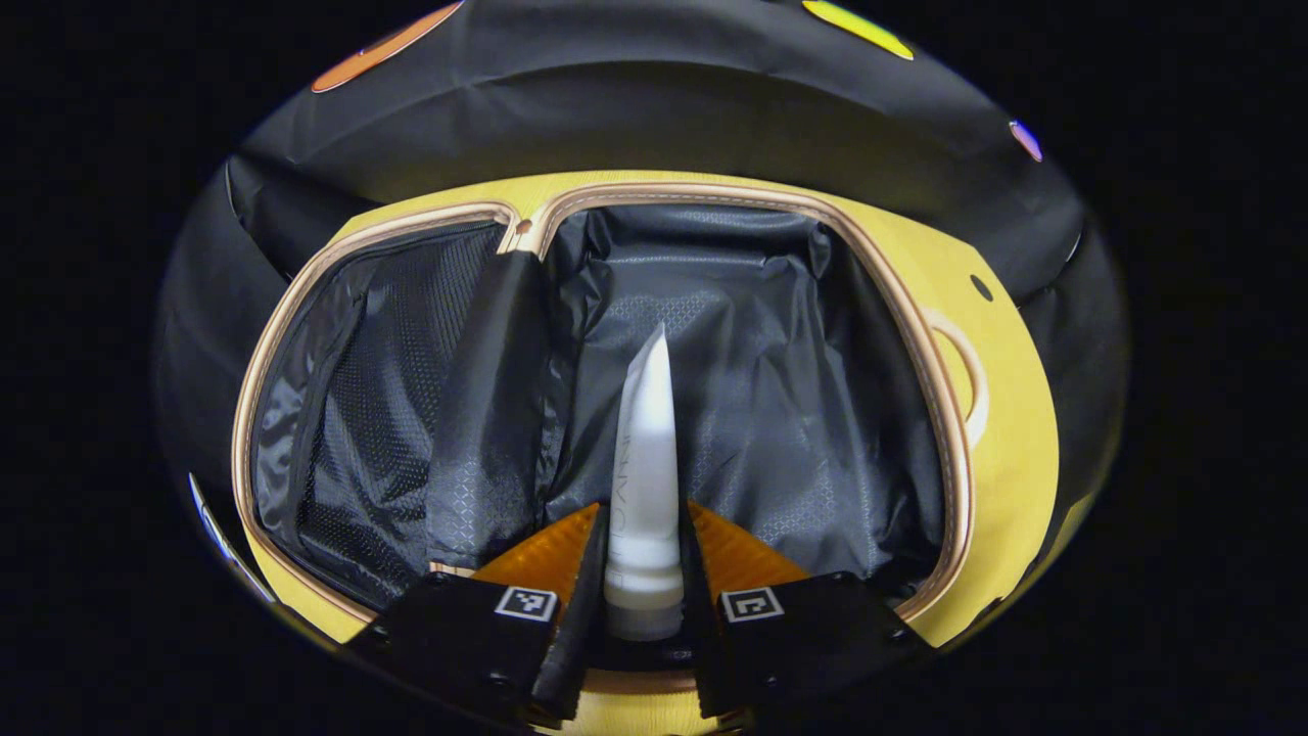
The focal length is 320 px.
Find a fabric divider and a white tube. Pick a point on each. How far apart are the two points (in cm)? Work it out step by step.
Fabric divider: at (491, 400), depth: about 10.7 cm
White tube: at (646, 460), depth: about 12.7 cm
Difference across the image: about 6.3 cm
Depth difference = 12.7 - 10.7 = 2.0 cm
Distance = sqrt(difference across the image^2 + depth difference^2) = sqrt(6.3^2 + 2.0^2) = 6.6 cm
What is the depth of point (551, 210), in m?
0.16
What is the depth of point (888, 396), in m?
0.15
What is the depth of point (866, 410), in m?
0.16
